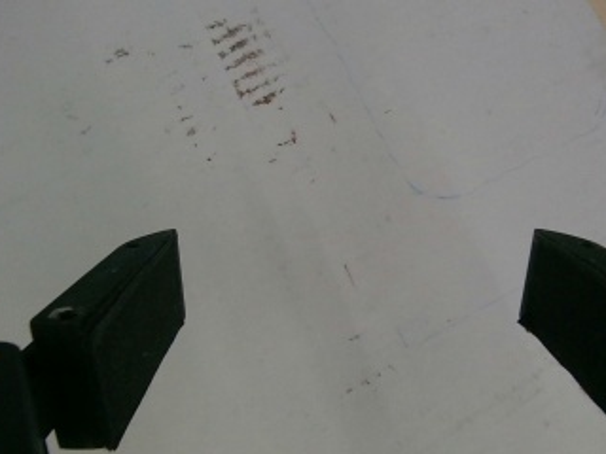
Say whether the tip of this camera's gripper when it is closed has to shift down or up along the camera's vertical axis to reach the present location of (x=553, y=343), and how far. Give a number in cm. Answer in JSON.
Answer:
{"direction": "down", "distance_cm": 1.8}

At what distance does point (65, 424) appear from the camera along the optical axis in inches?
2.64

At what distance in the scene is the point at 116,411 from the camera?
0.069m

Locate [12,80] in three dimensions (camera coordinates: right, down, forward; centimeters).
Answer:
(-19.2, -9.7, 27.5)

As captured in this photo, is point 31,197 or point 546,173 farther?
point 546,173

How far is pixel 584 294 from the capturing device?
0.074m

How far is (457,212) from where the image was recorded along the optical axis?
0.903ft

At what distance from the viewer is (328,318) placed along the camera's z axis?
259 mm

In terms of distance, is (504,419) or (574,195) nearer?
(504,419)

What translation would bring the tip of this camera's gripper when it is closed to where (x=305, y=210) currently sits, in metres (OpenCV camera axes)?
(-0.010, -0.017, 0.158)

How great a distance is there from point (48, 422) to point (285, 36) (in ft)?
0.922

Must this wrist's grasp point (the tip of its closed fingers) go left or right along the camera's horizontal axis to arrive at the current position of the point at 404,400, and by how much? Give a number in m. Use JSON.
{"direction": "right", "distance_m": 0.051}

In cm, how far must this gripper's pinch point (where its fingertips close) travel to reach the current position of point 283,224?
15.7

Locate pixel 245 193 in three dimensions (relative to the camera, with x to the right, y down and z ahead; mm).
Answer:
(-37, -22, 269)

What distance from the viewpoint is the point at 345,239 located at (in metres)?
0.268

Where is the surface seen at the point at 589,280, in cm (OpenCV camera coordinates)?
(5.2, 1.0, 7.2)

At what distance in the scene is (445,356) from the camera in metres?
0.258

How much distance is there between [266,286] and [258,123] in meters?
0.109

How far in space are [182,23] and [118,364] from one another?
0.279m

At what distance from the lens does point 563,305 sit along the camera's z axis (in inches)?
3.15

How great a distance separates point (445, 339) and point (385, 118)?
0.153 meters

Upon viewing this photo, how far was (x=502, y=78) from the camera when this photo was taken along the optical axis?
295 millimetres

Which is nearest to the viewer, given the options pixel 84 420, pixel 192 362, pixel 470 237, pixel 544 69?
pixel 84 420

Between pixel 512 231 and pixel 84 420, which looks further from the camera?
pixel 512 231

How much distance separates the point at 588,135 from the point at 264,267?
0.250m

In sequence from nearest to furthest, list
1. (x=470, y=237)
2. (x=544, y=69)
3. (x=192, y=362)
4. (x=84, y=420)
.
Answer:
(x=84, y=420) < (x=192, y=362) < (x=470, y=237) < (x=544, y=69)

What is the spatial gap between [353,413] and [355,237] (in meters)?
0.109
